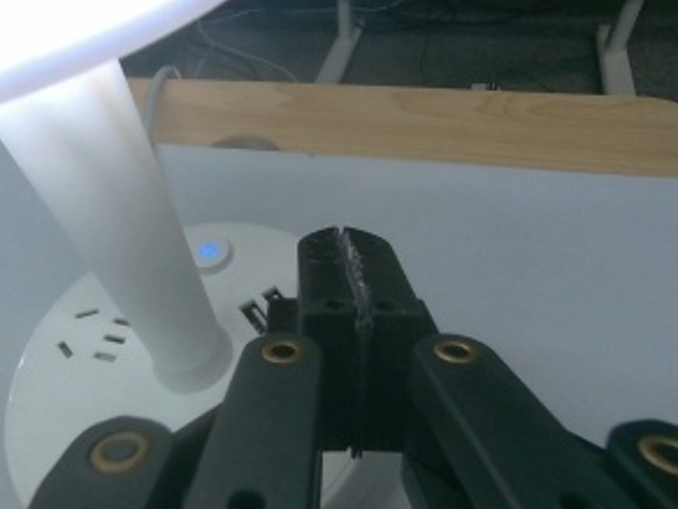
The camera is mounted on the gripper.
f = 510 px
Prompt: I'd like the distance from the camera to the surface at 24,194. Measure in millimeters. Just the number.
Response: 245

Prompt: Say which is more distant from the camera: the surface at 470,256 or the surface at 530,105.
Response: surface at 530,105

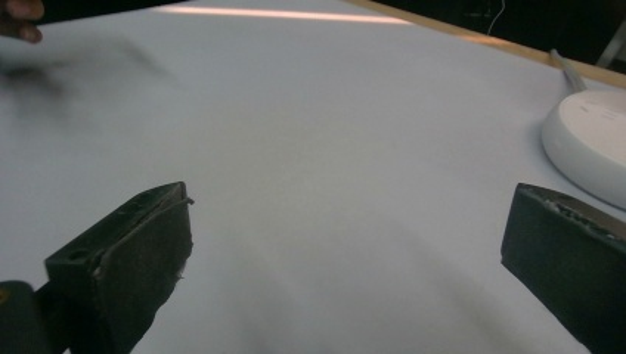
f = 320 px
Prompt: I'd like the distance from the camera to the surface at 393,332. Measure in millimeters. Just the number.
Response: 148

Prompt: Say which is more distant from the camera: the surface at 616,130 or the surface at 353,298.
Response: surface at 616,130

